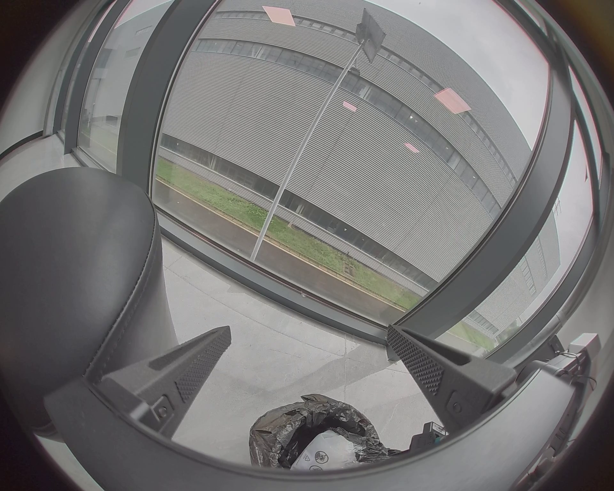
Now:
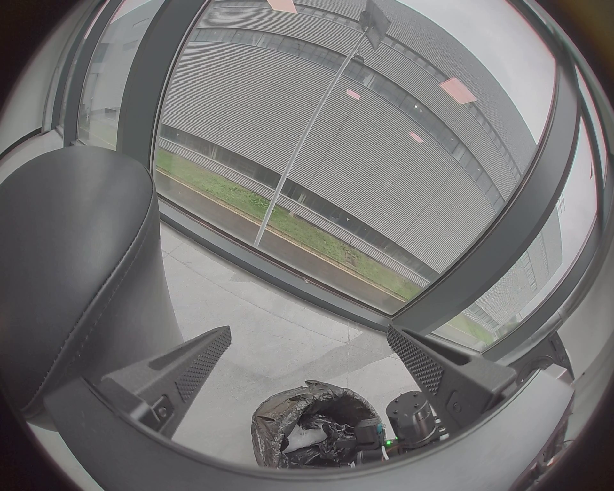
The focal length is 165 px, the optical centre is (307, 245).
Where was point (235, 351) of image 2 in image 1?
[233, 364]
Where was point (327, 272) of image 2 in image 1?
[325, 283]
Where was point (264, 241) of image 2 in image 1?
[261, 254]
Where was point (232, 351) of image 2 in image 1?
[229, 365]
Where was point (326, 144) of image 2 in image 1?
[323, 156]
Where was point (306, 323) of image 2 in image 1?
[304, 335]
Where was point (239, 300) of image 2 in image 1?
[236, 311]
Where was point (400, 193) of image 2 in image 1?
[397, 203]
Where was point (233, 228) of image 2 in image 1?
[231, 239]
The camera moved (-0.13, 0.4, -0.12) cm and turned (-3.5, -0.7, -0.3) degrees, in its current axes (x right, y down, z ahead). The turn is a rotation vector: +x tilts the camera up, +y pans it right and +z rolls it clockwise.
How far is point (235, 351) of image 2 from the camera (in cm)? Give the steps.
Match in image 1: (233, 364)
Lens distortion: too large to triangulate
Depth by eye: about 40.3 cm
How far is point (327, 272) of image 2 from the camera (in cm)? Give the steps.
Match in image 1: (325, 283)
Lens distortion: small
With the camera's turn undone = (325, 283) rotated by (3.5, 0.7, 0.3) degrees = (327, 273)
Disparity in y = 273 - 272 = 1 px, too small to triangulate
Depth by eye: about 67.5 cm
